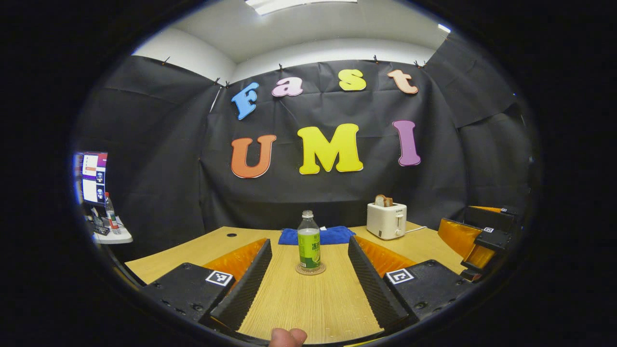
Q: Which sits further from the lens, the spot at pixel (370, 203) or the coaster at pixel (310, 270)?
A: That's the spot at pixel (370, 203).
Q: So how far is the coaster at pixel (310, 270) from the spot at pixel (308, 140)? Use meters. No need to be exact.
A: Estimated: 0.68 meters.
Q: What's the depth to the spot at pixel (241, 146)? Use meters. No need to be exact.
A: Around 0.86 meters.
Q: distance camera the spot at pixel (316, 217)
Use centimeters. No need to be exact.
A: Roughly 74 centimeters.
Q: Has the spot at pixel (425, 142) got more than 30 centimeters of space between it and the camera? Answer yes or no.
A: Yes.
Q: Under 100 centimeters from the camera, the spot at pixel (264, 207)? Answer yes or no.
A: Yes.
